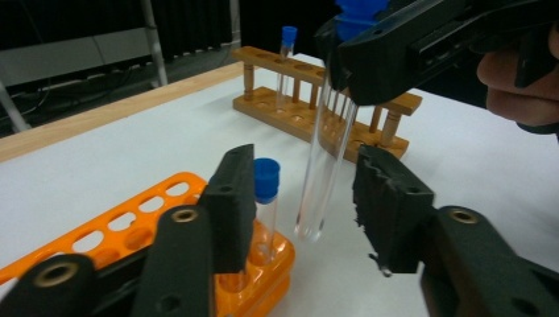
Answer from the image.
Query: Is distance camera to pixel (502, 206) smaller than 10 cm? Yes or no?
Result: No
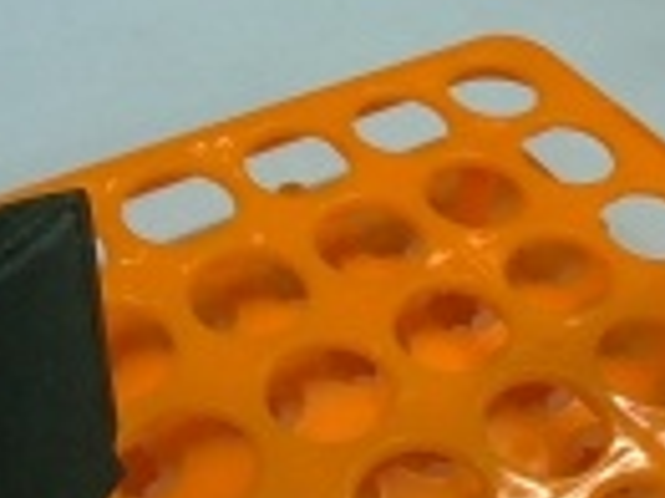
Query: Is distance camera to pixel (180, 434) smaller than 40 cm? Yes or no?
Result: Yes
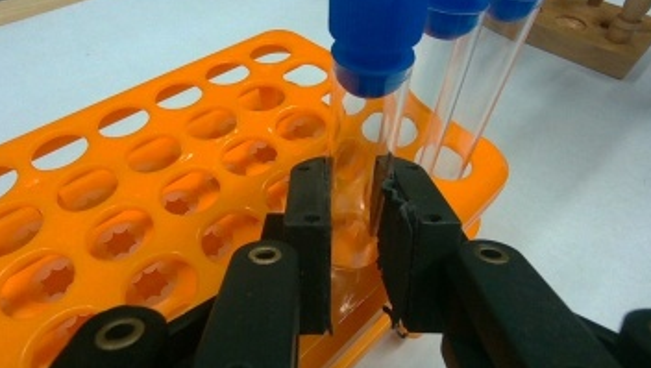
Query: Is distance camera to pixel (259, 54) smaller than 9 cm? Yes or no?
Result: No
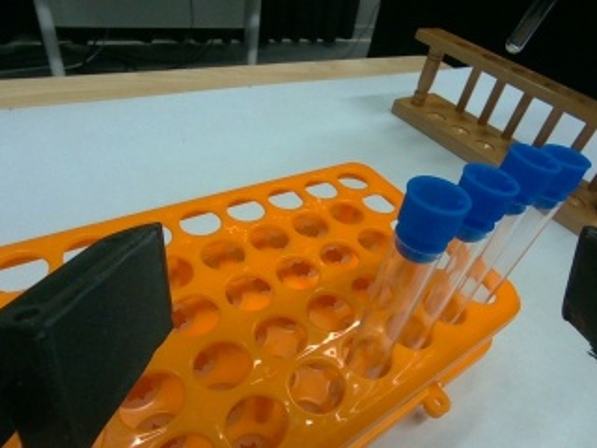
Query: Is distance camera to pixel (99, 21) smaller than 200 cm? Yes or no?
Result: Yes
